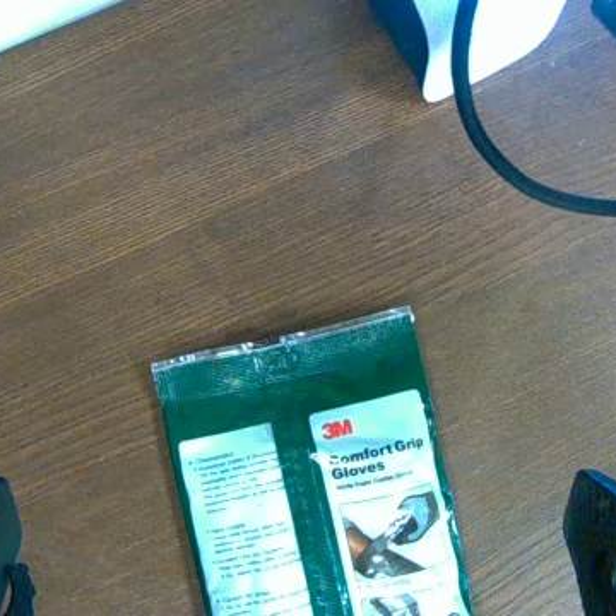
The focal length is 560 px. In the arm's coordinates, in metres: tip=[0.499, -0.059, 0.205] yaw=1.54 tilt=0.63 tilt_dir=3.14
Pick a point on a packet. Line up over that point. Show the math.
Packet: pixel (315, 493)
Spot straight below the gripper: (300, 439)
Offset right in the image ≈ 0.008 m
Offset up in the image ≈ -0.027 m
Image right, in the arm's axes = (cos(yaw), sin(yaw)) = (cos(1.54), sin(1.54)) = (0.031, 1.000)
Image up, in the arm's axes = (-sin(yaw), cos(yaw)) = (-1.000, 0.031)
Move = offset right * image right + offset up * image up = 0.008 * (0.031, 1.000) + (-0.027) * (-1.000, 0.031) = (0.027, 0.007) m
New position = tip + move = (0.499, -0.059) + (0.027, 0.007) = (0.526, -0.052) m
Distance to move = sqrt(0.027^2 + 0.007^2) = 0.028 m
Lined up before the move (within 0.02 m)? 0.028 >= 0.02, so no
